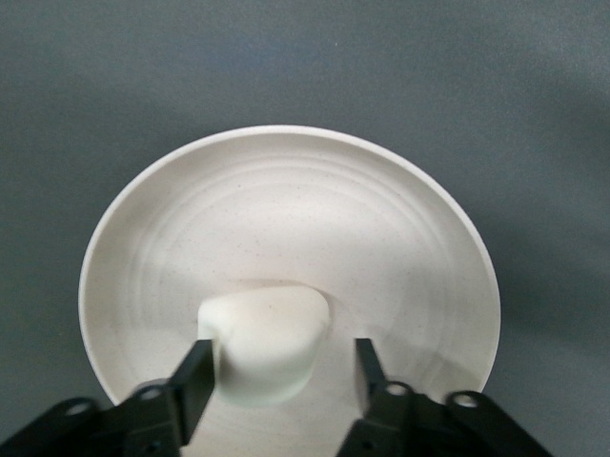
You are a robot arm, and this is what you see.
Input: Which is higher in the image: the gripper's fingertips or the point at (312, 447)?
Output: the gripper's fingertips
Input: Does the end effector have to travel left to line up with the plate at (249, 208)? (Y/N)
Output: Y
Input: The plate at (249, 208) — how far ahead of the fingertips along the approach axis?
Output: 1.0 inches
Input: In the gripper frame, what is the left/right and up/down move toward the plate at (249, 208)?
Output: left 0.7 inches; up 2.8 inches
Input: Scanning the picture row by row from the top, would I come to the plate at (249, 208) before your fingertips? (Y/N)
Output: Y
